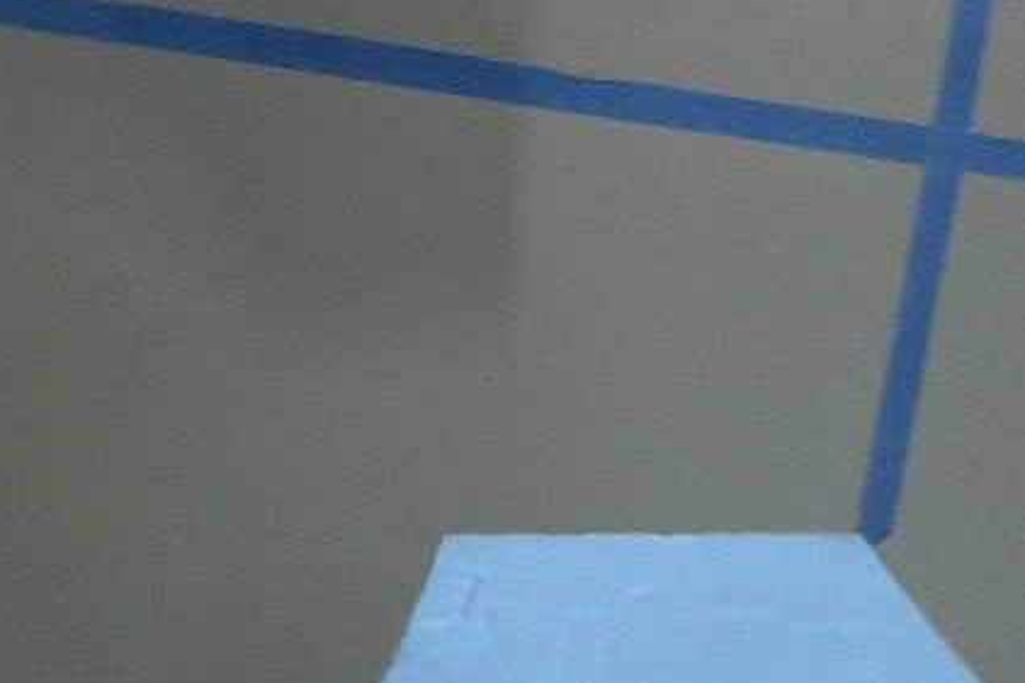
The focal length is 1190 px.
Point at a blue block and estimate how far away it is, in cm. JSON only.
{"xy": [572, 664], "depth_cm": 10.2}
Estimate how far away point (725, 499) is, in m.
0.31
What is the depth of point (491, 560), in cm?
12.6
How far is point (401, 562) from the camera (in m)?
0.30
